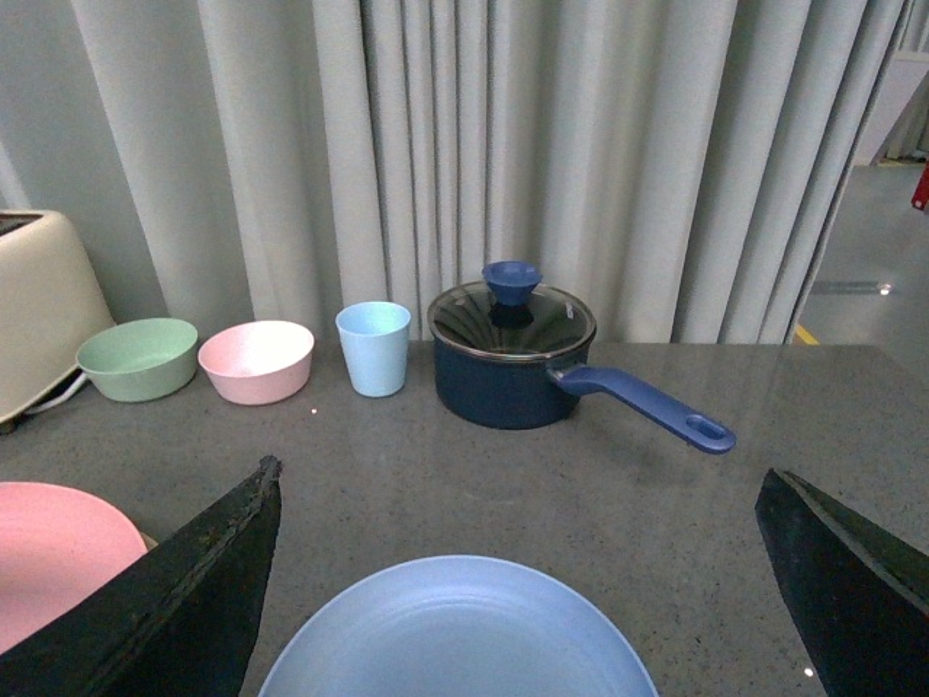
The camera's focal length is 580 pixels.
**Question:** how much to move the arm left or right and up or down so it lines up with the pink plate at column 66, row 540
Use m.
**Answer:** left: 0.296 and down: 0.252

**Question:** Tell me how far into the scene the pink plate at column 66, row 540 sits, measured from the camera. Use m. Digits only.
**Answer:** 0.411

